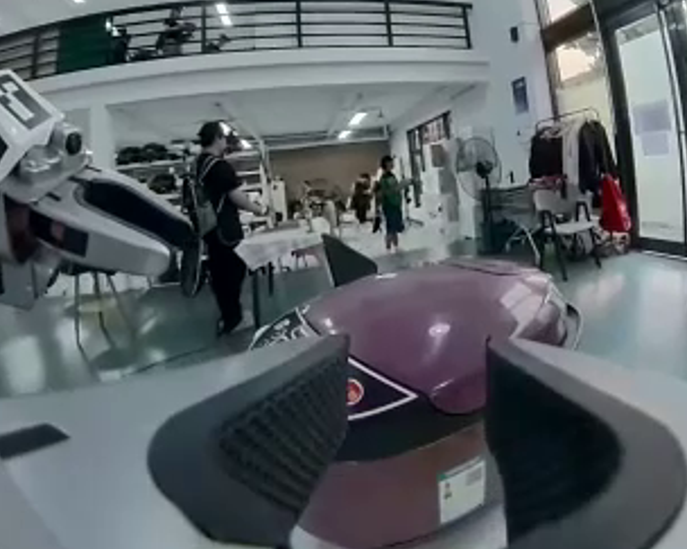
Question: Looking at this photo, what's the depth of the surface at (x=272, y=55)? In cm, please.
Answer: 366.7 centimetres

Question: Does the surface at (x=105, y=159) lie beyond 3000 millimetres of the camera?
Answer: Yes

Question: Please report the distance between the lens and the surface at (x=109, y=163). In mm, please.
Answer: 4005 millimetres

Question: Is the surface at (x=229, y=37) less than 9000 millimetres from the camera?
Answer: Yes

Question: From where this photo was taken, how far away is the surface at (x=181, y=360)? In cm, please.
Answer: 264.0 centimetres

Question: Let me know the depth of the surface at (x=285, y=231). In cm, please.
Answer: 286.5 centimetres

